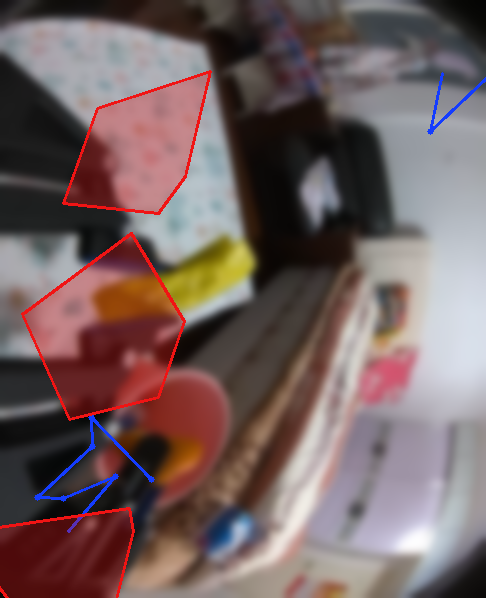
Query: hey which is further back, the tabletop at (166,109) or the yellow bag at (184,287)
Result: the tabletop
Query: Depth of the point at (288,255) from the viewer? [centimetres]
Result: around 130.2 cm
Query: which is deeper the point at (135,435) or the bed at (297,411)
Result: the bed at (297,411)
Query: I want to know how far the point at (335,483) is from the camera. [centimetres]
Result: around 182.1 cm
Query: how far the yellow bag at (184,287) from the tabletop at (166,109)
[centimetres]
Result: around 29.9 cm
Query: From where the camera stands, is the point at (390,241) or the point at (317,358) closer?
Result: the point at (317,358)
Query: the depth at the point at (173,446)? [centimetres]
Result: around 11.2 cm
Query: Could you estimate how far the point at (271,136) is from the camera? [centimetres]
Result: around 98.7 cm
